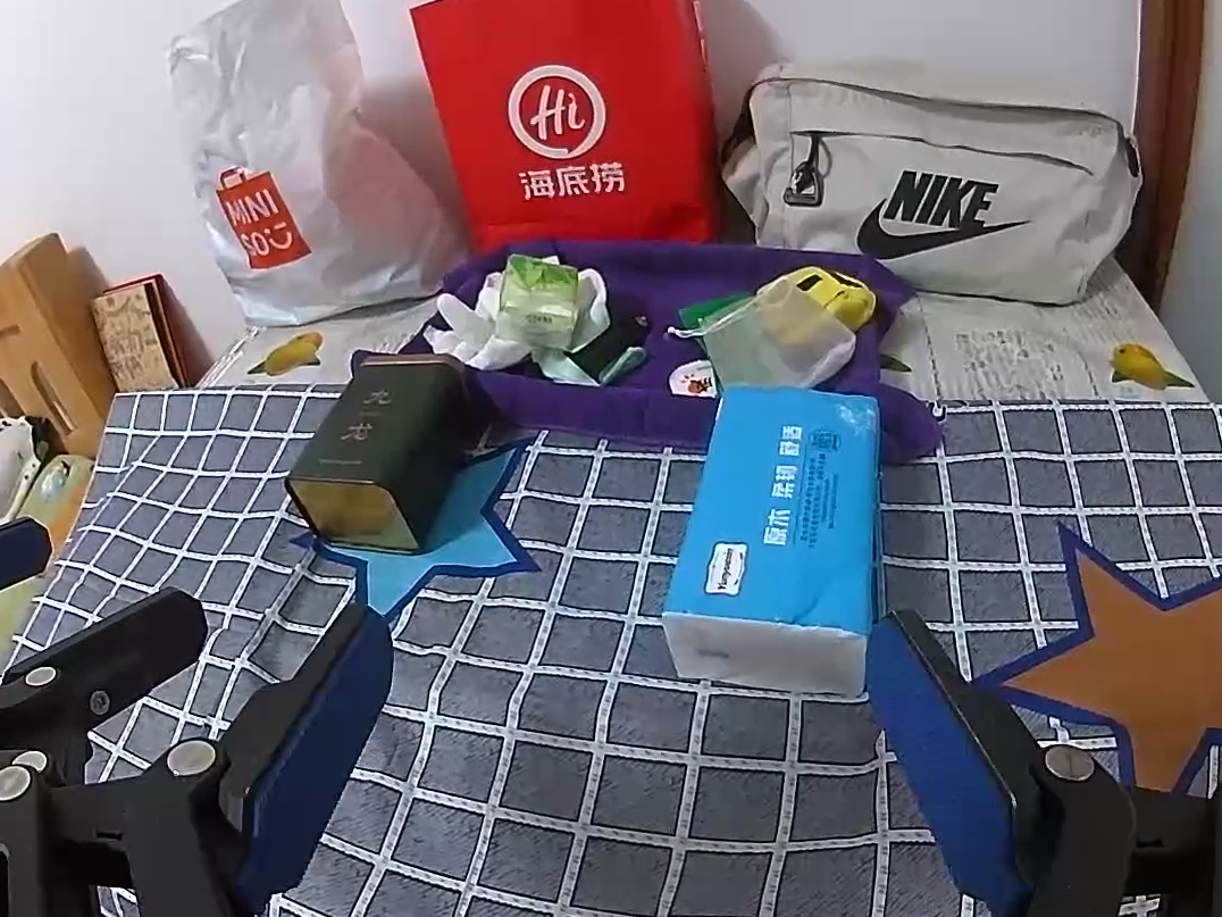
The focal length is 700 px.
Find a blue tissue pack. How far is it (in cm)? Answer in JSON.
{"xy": [770, 597], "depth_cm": 27.9}
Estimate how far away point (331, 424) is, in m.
0.41
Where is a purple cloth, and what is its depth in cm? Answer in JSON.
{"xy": [656, 278], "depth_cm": 59.1}
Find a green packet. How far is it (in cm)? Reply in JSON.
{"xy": [536, 309], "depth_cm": 47.7}
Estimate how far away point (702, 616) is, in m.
0.28
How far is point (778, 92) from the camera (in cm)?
53.1
